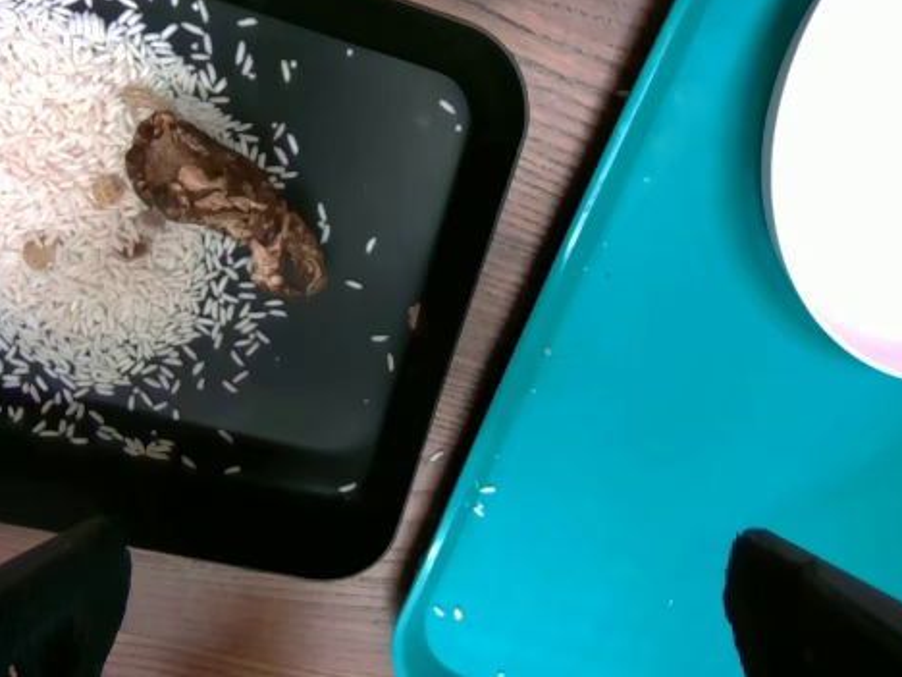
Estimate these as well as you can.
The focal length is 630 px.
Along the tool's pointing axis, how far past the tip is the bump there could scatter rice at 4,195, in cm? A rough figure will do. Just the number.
13
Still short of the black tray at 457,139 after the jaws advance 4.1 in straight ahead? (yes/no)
yes
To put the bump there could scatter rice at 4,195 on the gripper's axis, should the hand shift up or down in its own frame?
up
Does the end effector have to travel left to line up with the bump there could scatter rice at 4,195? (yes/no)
yes
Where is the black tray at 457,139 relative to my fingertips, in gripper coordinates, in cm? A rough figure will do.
right: 1, then up: 4, then forward: 15
